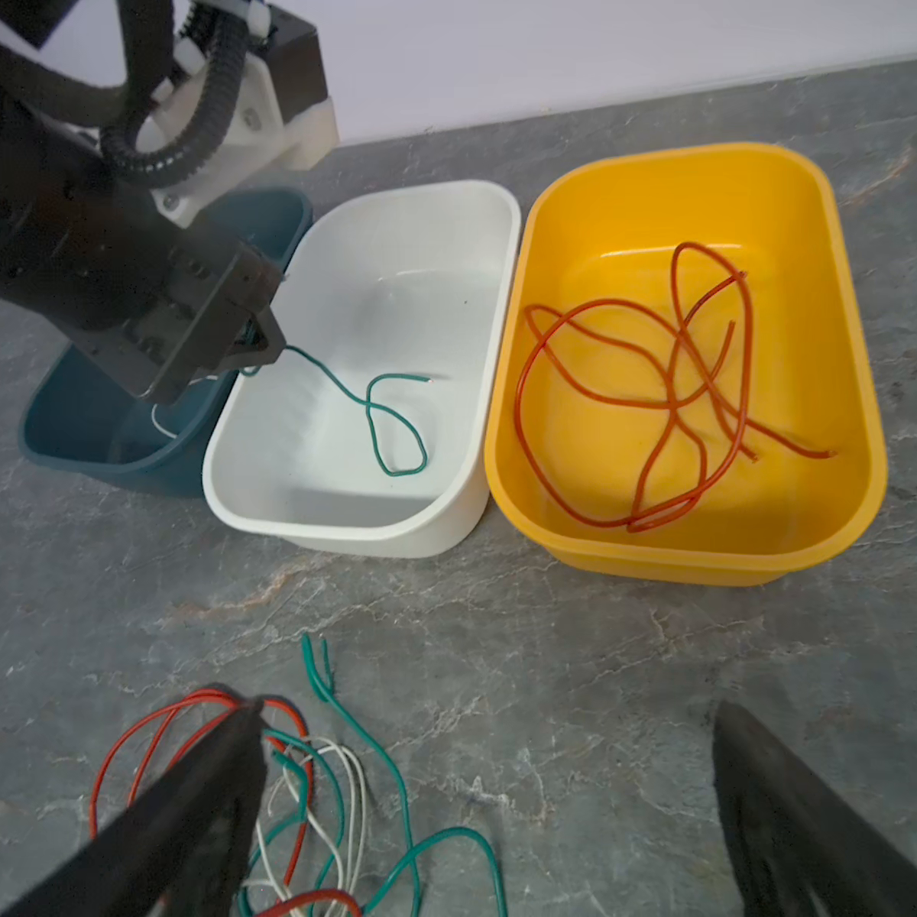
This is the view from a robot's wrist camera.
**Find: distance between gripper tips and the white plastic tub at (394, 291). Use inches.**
14.3 in

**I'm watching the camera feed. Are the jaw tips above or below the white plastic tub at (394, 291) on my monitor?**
below

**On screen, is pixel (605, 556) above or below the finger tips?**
above

